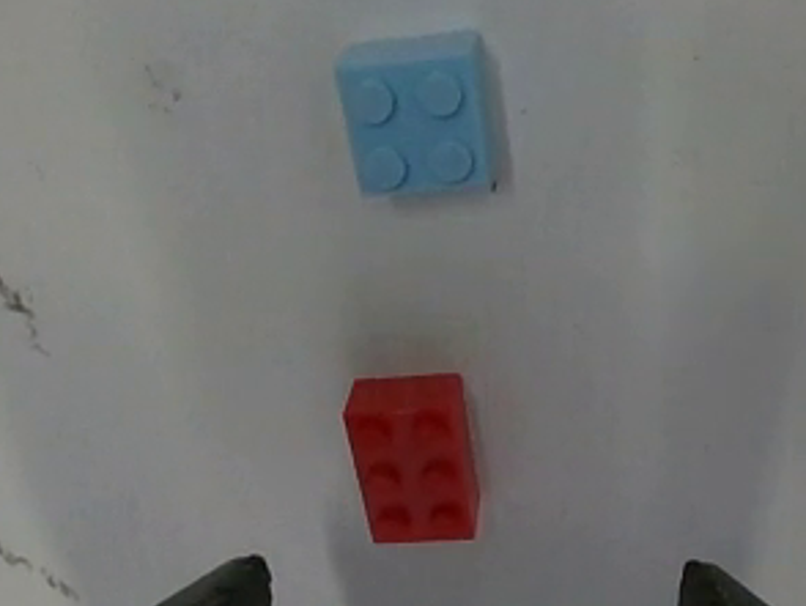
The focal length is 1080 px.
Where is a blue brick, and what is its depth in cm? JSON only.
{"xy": [409, 91], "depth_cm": 12.6}
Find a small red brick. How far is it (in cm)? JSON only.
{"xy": [409, 434], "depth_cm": 15.4}
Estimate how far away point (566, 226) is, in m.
0.143
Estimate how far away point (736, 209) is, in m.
0.140
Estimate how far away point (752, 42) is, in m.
0.127
